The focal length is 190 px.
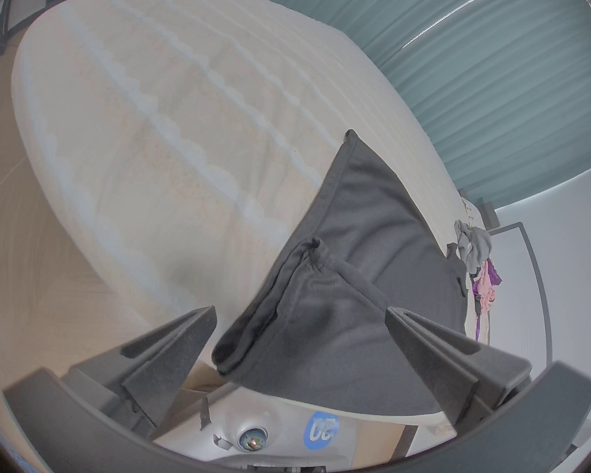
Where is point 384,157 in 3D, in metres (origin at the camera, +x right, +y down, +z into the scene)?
(0.163, -0.143, 0.302)

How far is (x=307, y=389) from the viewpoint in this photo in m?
0.126

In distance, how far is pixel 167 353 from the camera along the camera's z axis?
5.4cm

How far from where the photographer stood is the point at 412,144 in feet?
1.699

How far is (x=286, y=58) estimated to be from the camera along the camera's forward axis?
216mm

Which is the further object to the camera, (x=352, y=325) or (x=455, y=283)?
(x=455, y=283)

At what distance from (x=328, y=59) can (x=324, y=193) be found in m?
0.413

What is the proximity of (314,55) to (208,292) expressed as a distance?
0.458 m

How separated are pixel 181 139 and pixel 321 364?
0.203 meters

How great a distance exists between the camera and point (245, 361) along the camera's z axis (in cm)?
10.7

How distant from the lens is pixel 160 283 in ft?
0.303

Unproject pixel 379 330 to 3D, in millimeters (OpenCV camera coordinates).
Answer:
(87, 99, 172)

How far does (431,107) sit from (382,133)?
1.401 meters

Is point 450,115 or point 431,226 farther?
point 450,115

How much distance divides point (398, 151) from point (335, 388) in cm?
46.2

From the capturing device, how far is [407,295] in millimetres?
230

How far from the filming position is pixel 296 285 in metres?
0.131

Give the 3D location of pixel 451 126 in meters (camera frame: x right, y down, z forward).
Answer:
(1.288, -0.885, 1.074)

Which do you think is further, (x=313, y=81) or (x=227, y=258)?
(x=313, y=81)

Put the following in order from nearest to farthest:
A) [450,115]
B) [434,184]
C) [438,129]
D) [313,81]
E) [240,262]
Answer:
[240,262] → [313,81] → [434,184] → [450,115] → [438,129]

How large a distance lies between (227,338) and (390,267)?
19.7 centimetres

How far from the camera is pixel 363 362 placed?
15.9 cm

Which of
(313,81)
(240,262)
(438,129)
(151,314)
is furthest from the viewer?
(438,129)
